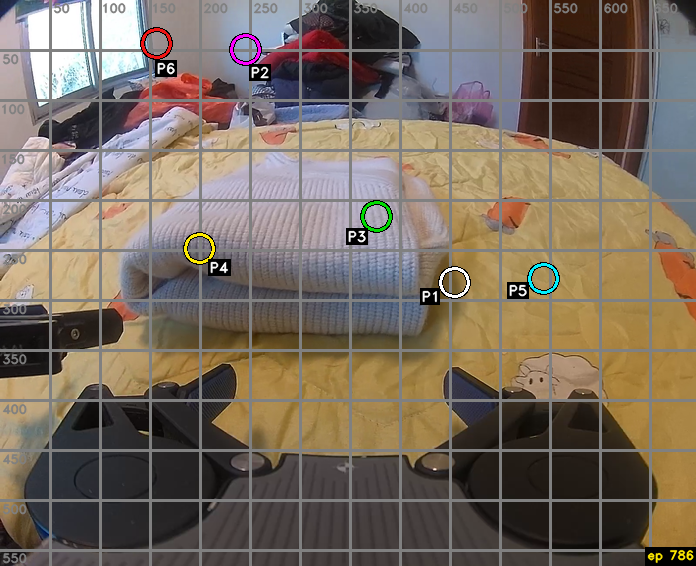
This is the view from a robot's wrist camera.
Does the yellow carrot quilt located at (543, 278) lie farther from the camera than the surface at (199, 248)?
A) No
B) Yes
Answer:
B) Yes
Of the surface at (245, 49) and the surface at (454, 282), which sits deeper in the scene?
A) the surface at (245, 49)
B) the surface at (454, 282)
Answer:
A) the surface at (245, 49)
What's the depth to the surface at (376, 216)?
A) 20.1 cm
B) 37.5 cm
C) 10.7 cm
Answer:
A) 20.1 cm
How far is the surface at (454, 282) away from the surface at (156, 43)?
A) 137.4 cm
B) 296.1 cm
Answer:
B) 296.1 cm
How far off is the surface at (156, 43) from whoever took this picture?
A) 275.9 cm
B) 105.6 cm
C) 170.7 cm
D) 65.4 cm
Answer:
C) 170.7 cm
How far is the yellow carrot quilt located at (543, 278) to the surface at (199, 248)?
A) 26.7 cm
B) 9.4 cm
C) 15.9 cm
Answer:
A) 26.7 cm
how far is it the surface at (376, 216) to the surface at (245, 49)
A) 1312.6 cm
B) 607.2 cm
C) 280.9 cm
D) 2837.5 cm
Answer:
C) 280.9 cm
